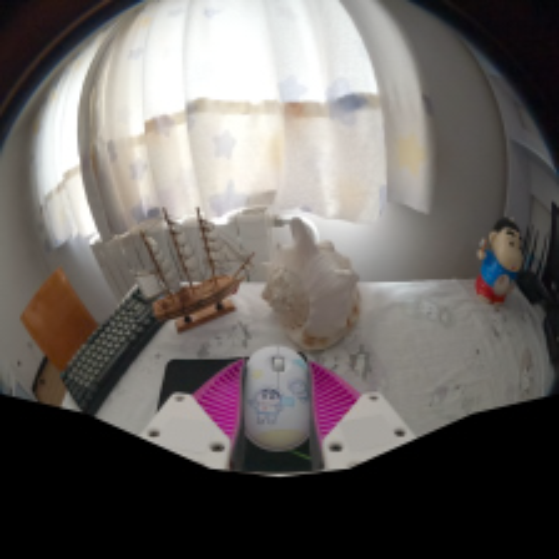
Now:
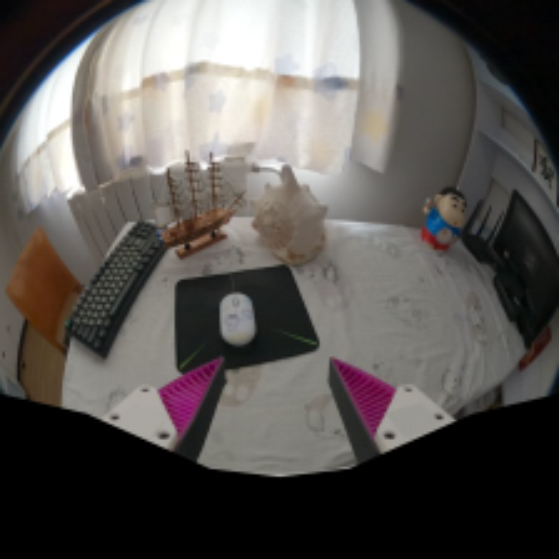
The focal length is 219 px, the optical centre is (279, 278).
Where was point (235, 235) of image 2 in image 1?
[246, 308]
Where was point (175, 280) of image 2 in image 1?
[167, 359]
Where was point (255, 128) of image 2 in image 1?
[274, 173]
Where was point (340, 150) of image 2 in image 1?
[374, 191]
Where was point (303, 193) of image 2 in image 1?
[322, 255]
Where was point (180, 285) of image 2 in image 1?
[170, 366]
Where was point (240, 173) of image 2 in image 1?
[260, 229]
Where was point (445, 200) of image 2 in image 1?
[500, 238]
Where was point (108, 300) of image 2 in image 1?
[98, 366]
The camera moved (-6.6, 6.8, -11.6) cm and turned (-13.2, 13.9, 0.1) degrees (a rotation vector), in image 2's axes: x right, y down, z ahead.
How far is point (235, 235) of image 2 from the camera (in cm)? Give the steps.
Same point in image 1: (246, 308)
Lens distortion: small
With the camera's turn undone = (246, 308) rotated by (13.2, -13.9, -0.1) degrees = (189, 257)
Parallax in x = 189 − 235 = -46 px
Pixels from centre = 189 − 279 = -90 px
Depth = (focal length × move right − pixels from centre × move ahead) ÷ parallax = (219 × (-6.6) − (-90) × (-11.6)) ÷ (-46) = (-1445.4 − 1044) ÷ (-46) = -2489.4 ÷ (-46) = 54.1 cm
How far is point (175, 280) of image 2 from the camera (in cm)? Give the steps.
Same point in image 1: (167, 359)
Lens distortion: too large to triangulate
Depth ≈ 42.6 cm
